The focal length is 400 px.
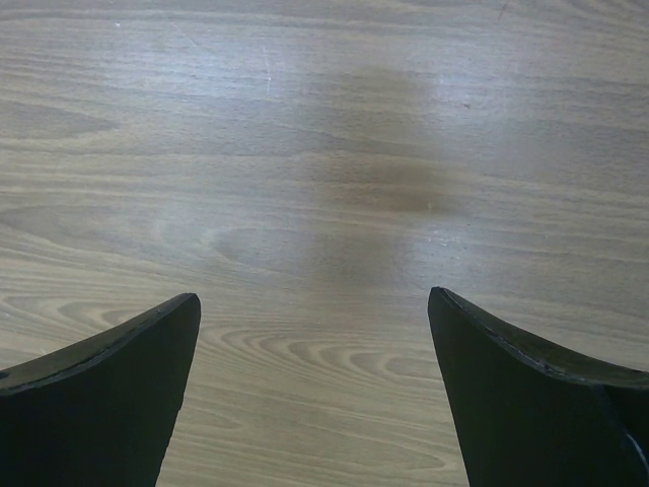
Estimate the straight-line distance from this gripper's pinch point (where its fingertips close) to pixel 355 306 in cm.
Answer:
10.6

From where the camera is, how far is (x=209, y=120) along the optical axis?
0.226 metres

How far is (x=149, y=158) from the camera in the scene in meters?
0.239

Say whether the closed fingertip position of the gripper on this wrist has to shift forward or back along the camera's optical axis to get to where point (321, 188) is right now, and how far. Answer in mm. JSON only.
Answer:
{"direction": "forward", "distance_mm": 79}

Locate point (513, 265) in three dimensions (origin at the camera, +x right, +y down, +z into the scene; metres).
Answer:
(0.106, 0.011, 0.226)

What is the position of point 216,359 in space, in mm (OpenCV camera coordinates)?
(-78, 80, 282)

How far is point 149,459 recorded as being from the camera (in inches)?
4.25

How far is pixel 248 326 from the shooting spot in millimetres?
268

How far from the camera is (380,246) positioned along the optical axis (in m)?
0.234

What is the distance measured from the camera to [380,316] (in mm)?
250

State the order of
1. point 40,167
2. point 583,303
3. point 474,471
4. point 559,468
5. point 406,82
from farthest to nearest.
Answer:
point 40,167 → point 583,303 → point 406,82 → point 474,471 → point 559,468

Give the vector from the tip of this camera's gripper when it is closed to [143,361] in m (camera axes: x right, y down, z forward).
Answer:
(-0.043, 0.011, -0.044)

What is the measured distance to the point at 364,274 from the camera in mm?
242

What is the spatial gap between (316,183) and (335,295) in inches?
2.79

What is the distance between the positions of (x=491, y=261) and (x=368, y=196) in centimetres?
7.9

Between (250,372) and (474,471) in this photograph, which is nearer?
(474,471)

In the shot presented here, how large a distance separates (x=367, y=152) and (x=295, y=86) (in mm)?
52

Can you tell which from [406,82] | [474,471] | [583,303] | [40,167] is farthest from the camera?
[40,167]

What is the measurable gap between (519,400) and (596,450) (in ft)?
0.072

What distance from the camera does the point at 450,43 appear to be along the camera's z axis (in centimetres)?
19.4

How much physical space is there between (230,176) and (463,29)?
5.68 inches

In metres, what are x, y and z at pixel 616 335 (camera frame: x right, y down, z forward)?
(0.168, 0.051, 0.230)

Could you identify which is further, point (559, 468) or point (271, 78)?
point (271, 78)

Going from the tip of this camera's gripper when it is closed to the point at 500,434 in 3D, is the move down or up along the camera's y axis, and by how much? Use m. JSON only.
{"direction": "down", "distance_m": 0.024}

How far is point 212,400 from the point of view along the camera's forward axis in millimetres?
296

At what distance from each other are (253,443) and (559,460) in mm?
279

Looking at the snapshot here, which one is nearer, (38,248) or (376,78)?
(376,78)
